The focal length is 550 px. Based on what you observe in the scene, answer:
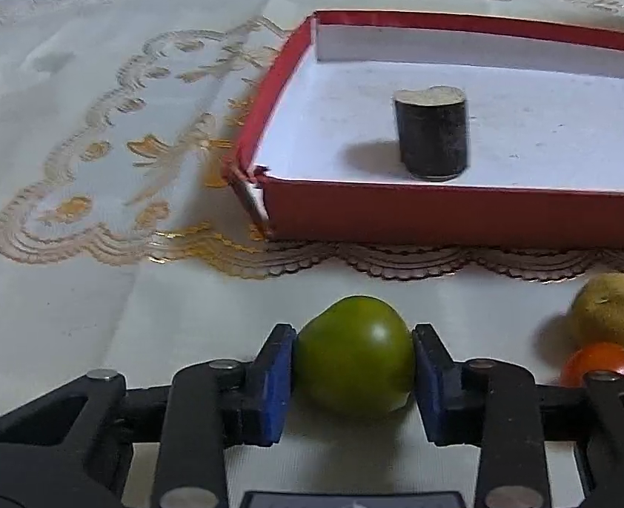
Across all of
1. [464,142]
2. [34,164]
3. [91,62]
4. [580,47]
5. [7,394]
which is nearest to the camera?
[7,394]

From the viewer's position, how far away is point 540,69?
331 mm

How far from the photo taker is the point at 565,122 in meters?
0.281

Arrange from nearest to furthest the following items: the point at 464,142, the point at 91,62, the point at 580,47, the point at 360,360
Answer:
the point at 360,360 → the point at 464,142 → the point at 580,47 → the point at 91,62

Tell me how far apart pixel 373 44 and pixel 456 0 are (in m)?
0.195

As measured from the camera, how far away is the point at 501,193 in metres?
0.183

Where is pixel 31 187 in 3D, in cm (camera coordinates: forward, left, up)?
(25.4, 14.2, 3.0)

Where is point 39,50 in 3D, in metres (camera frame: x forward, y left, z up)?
(0.414, 0.238, 0.168)

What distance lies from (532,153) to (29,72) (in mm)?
362

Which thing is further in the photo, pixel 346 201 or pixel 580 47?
pixel 580 47

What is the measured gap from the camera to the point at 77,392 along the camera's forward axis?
9.2 cm

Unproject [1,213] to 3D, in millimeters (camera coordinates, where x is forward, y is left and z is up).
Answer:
(240, 152, 16)

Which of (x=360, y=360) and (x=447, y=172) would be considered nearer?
(x=360, y=360)

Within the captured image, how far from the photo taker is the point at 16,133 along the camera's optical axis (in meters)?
0.300

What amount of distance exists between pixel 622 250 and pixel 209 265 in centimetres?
16.5

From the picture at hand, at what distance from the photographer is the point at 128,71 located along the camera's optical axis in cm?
35.8

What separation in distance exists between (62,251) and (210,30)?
0.884ft

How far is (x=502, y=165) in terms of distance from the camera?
9.90 inches

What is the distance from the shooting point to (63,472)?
0.066 metres

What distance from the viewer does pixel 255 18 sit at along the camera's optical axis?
0.434 m

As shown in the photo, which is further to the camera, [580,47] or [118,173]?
[580,47]

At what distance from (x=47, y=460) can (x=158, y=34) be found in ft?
1.368

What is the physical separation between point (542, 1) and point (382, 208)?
42.9 centimetres
